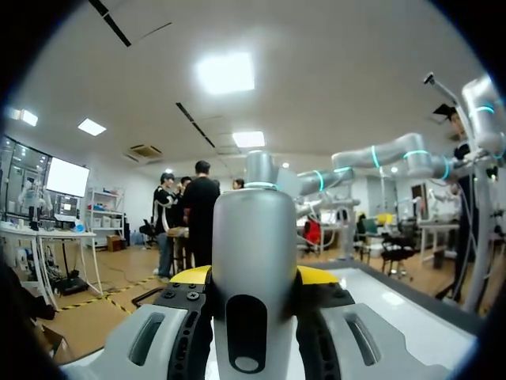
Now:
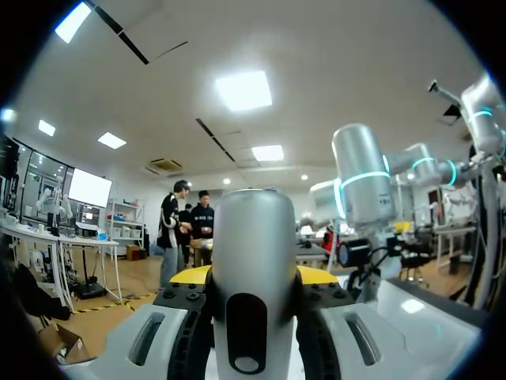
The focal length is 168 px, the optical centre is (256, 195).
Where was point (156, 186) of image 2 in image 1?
[136, 173]
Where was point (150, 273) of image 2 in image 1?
[131, 264]
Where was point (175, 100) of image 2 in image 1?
[155, 83]
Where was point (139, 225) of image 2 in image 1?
[119, 214]
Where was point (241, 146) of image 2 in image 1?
[222, 132]
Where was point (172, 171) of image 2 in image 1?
[152, 157]
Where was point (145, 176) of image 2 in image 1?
[125, 164]
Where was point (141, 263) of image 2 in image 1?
[122, 253]
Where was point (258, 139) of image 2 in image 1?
[239, 125]
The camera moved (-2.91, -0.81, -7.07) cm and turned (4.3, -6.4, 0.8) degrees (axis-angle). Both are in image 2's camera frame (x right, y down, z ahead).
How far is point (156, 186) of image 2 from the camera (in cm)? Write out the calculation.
In image 1: (136, 173)
Lens distortion: too large to triangulate
Depth ≈ 480.1 cm
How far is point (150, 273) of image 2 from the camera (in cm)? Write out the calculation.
In image 1: (131, 264)
Lens distortion: too large to triangulate
Depth ≈ 256.4 cm
